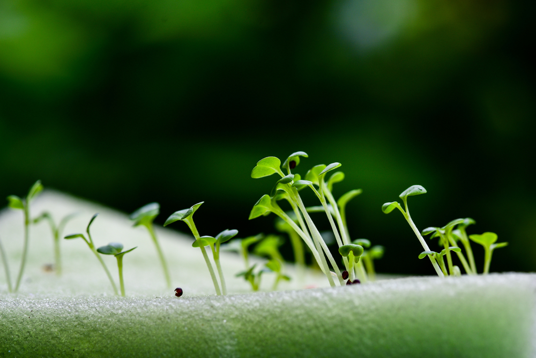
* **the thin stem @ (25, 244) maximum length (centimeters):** 2.6
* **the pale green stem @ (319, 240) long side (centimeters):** 2.4
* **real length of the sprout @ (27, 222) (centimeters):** 3.1
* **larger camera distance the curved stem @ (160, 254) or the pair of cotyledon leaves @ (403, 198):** curved stem
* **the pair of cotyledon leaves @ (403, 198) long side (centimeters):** 1.1
